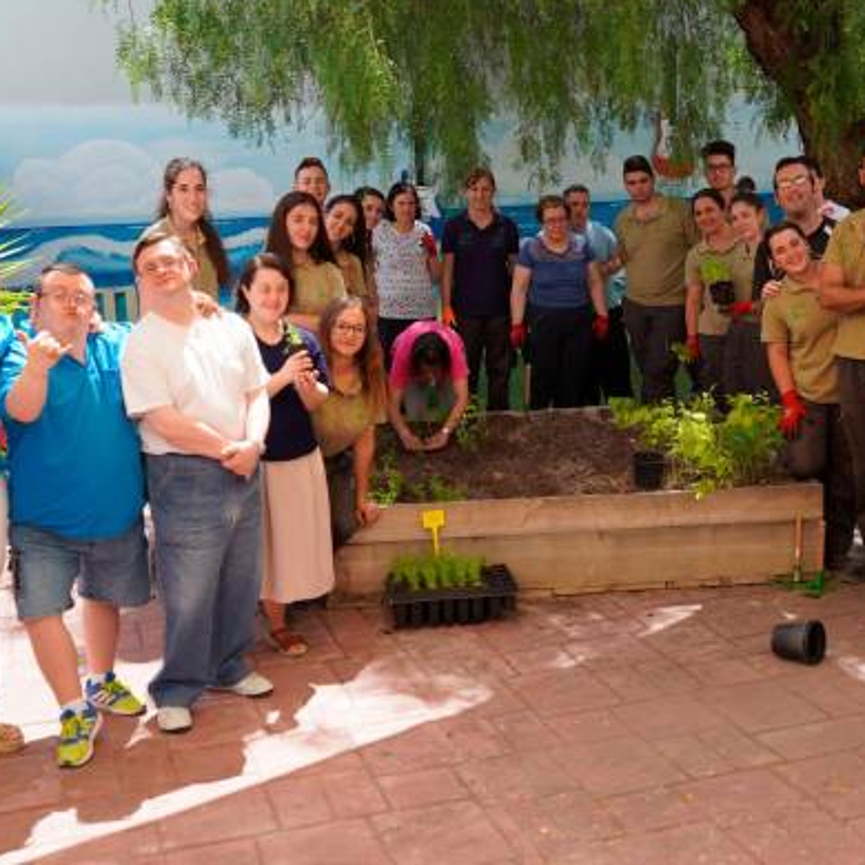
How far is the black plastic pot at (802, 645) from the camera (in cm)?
462.5
